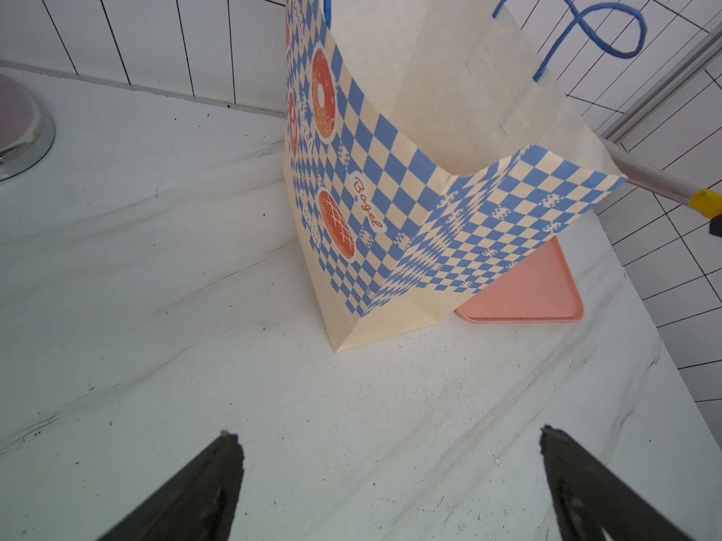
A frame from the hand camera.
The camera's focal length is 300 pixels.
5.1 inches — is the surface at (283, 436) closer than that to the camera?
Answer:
no
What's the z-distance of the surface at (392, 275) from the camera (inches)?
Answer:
7.8 inches
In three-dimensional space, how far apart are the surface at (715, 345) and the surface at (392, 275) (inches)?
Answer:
28.5 inches
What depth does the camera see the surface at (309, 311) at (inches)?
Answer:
14.6 inches
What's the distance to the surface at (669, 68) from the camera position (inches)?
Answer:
22.5 inches
